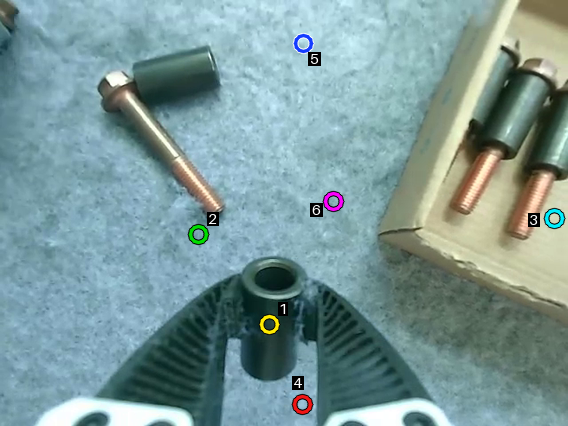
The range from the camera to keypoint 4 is 0.17 meters.
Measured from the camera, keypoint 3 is 0.18 meters away.
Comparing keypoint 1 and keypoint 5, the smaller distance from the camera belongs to keypoint 1.
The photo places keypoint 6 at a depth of 0.18 meters.
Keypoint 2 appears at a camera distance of 0.18 meters.
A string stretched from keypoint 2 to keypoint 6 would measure 0.06 meters.
